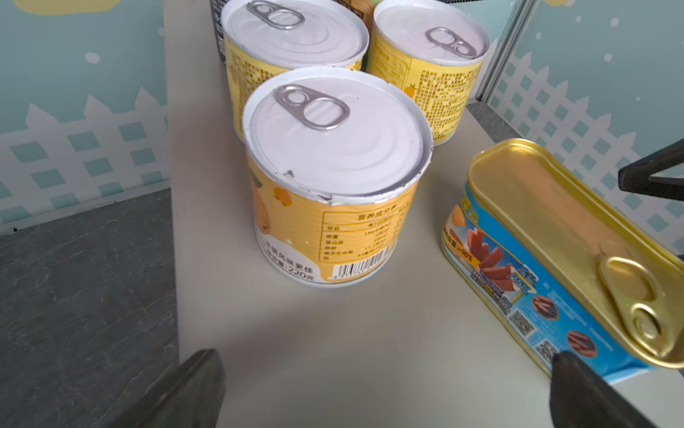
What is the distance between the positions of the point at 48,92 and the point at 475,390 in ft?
1.925

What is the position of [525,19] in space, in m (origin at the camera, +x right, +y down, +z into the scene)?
(0.456, -0.451, 0.737)

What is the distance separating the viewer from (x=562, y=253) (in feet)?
0.389

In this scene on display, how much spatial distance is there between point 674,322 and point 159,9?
57.1cm

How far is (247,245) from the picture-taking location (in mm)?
167

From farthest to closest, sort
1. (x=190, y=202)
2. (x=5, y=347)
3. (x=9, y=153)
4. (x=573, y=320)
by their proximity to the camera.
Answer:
(x=9, y=153) → (x=5, y=347) → (x=190, y=202) → (x=573, y=320)

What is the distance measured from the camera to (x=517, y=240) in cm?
12.6

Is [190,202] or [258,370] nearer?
[258,370]

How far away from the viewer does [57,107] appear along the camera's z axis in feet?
1.608

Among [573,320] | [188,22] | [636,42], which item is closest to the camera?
[573,320]

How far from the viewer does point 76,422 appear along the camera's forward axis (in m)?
0.429

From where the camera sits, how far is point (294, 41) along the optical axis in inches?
6.52

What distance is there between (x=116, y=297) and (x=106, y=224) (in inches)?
4.83

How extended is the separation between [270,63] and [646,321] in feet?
0.570

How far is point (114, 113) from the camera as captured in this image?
52.7 centimetres

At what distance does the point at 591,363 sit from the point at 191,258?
0.168 m

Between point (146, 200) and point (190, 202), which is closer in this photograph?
point (190, 202)

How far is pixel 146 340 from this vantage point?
18.89 inches

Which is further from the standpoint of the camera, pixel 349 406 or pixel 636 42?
pixel 636 42

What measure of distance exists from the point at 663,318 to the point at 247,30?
8.00 inches

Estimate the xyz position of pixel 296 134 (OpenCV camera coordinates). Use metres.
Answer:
(-0.016, -0.029, 0.127)

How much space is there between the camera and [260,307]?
15.2 cm

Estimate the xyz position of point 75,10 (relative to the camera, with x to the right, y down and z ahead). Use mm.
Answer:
(-312, -228, 419)
